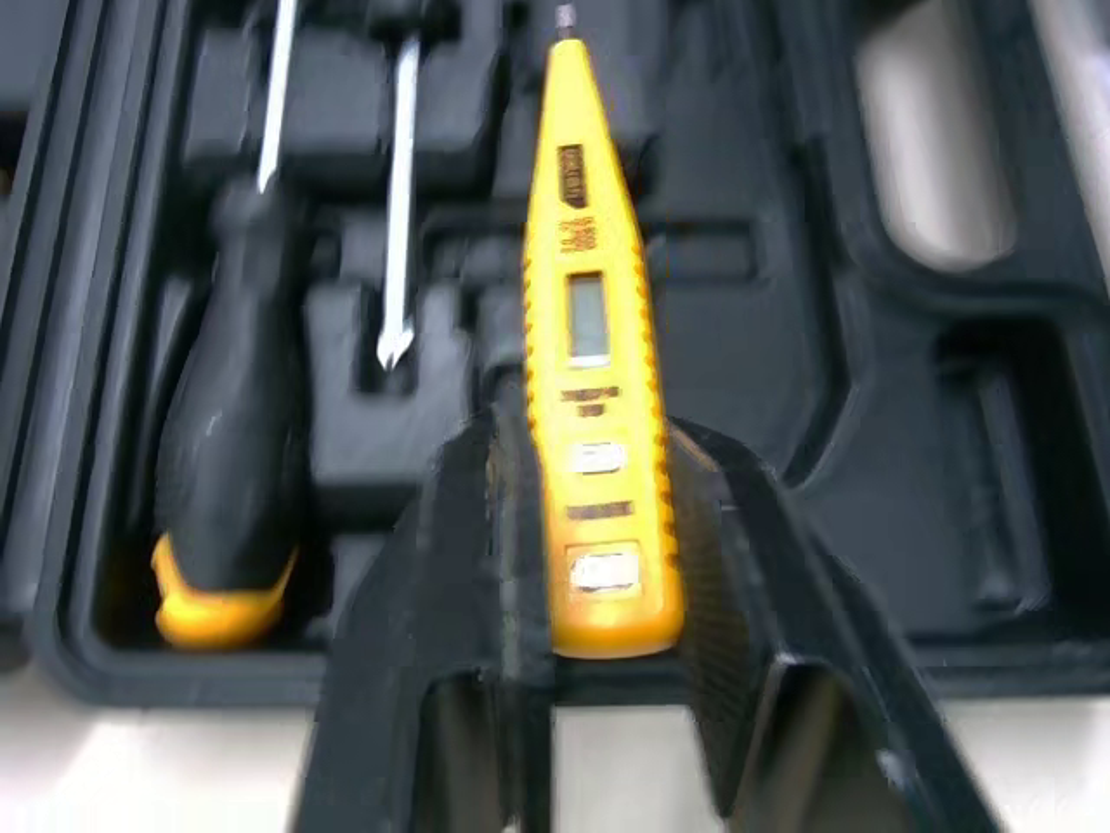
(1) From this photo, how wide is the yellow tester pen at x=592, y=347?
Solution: Around 0.019m, I'd say.
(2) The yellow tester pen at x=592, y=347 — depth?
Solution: It's about 0.101m away.
